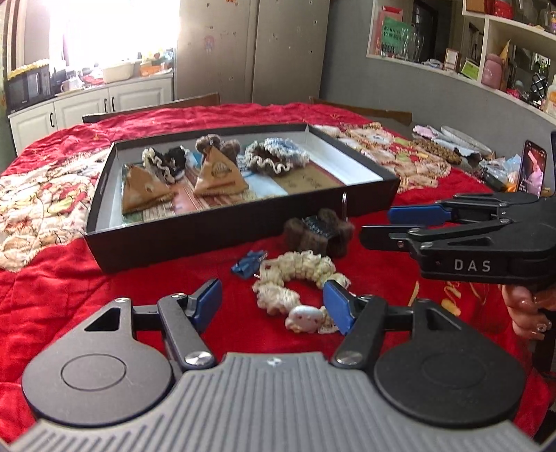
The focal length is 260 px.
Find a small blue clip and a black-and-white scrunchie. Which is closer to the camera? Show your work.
Small blue clip: at (248, 264), depth ~ 19.6 cm
Black-and-white scrunchie: at (167, 162), depth ~ 27.2 cm
Compare the depths: 19.6 < 27.2
Closer to the camera: small blue clip
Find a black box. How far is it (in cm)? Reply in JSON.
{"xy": [215, 240], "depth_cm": 20.7}
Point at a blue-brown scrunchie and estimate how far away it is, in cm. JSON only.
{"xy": [278, 160], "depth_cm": 32.8}
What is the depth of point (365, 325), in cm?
7.6
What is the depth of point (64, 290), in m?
0.153
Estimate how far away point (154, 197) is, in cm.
24.4
